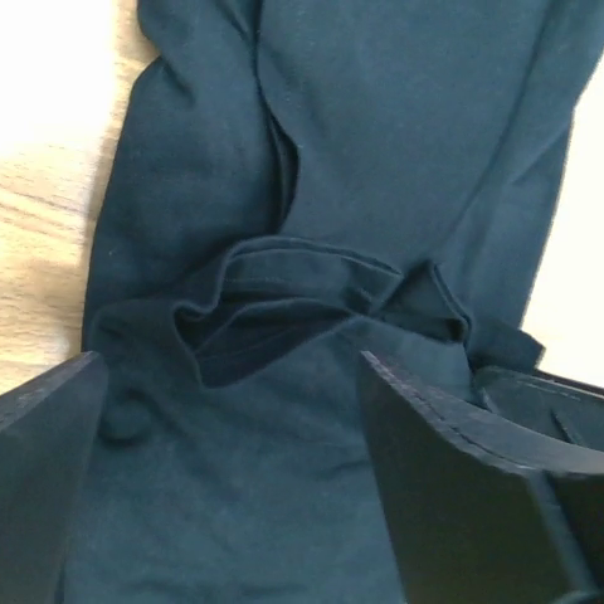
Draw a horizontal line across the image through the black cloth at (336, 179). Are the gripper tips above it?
No.

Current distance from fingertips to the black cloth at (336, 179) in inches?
The fingertips are 3.9 in from the black cloth at (336, 179).

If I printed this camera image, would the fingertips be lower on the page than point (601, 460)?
No.

